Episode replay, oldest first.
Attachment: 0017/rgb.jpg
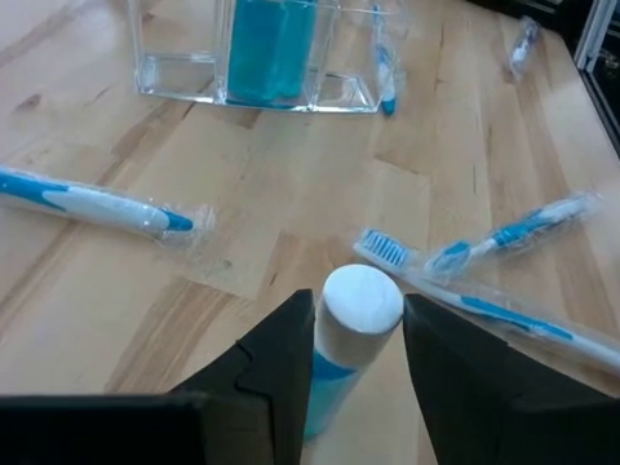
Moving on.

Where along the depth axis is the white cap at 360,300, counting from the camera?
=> ~4.2in
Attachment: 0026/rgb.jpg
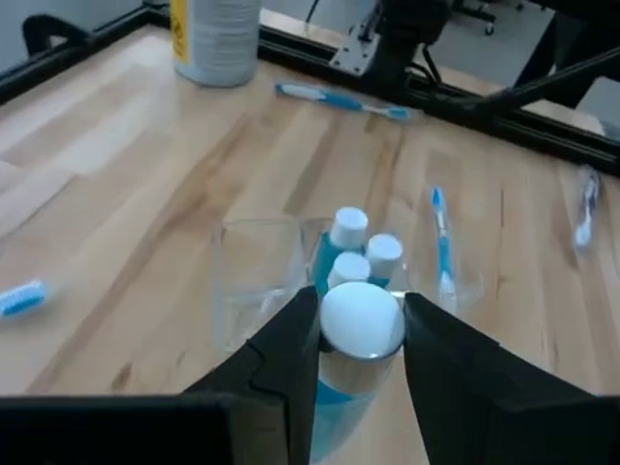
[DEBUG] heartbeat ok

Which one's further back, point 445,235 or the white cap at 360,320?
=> point 445,235
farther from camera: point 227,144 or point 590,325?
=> point 227,144
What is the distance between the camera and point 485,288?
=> ~15.2in
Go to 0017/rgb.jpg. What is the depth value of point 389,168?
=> ~11.7in
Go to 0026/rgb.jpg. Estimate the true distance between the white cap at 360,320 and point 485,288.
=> ~12.8in
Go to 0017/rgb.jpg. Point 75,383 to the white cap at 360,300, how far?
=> ~5.0in
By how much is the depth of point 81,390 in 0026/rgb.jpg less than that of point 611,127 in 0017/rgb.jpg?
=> 6.1in
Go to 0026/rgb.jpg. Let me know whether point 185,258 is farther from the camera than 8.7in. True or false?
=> true
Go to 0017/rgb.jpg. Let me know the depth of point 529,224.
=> ~10.7in
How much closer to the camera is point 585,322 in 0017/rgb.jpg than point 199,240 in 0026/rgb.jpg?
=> 4.9in
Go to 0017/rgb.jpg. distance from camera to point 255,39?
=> ~10.7in
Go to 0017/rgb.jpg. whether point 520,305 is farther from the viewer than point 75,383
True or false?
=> true
